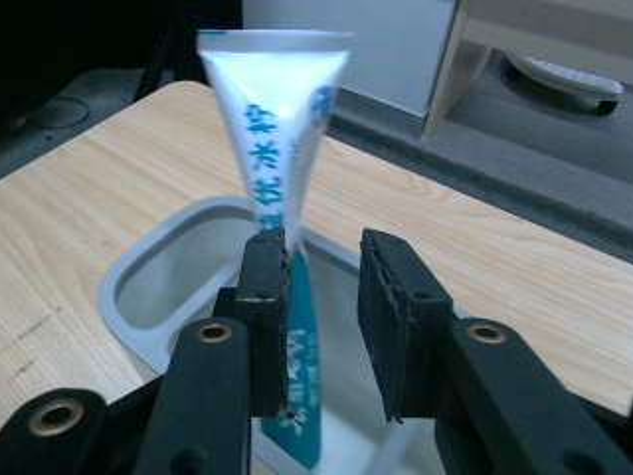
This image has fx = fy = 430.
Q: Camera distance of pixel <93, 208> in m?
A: Approximately 0.328m
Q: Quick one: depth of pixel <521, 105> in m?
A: Approximately 1.600m
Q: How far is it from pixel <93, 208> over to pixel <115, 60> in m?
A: Approximately 1.375m
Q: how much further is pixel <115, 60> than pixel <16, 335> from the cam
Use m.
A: Approximately 1.197m
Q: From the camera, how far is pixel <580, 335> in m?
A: Approximately 0.281m
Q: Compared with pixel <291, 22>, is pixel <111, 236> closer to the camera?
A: Yep
